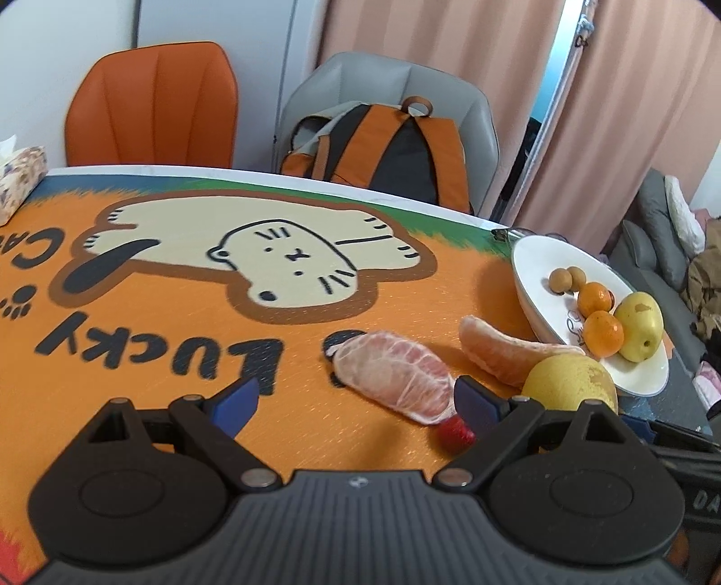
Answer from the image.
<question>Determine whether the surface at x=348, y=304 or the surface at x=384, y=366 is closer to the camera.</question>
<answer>The surface at x=384, y=366</answer>
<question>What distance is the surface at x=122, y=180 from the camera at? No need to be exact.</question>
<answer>32cm</answer>
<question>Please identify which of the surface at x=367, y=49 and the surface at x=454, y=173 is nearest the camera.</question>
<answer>The surface at x=454, y=173</answer>
